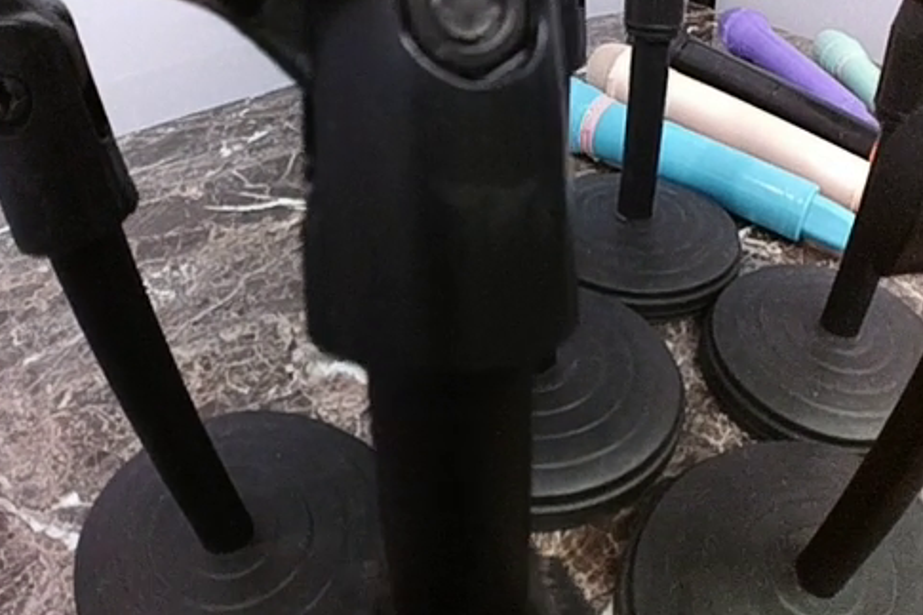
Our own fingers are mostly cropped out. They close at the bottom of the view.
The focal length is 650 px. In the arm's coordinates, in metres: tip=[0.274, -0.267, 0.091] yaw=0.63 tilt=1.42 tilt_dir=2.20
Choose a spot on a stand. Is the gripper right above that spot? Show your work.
Stand: at (227, 572)
Where the gripper would land: (458, 587)
Gap right in the image ≈ -0.066 m
Gap up in the image ≈ 0.037 m
Image right, in the arm's axes = (cos(yaw), sin(yaw)) = (cos(0.63), sin(0.63)) = (0.808, 0.589)
Image up, in the arm's axes = (-sin(yaw), cos(yaw)) = (-0.589, 0.808)
Move = gap right · image right + gap up · image up = -0.066 · (0.808, 0.589) + 0.037 · (-0.589, 0.808) = (-0.075, -0.009) m
Target = tip + move = (0.274, -0.267) + (-0.075, -0.009) = (0.199, -0.276) m
Distance to move = √((-0.075)² + (-0.009)²) = 0.076 m
Lined up (within 0.02 m)? 0.076 ≥ 0.02, so no
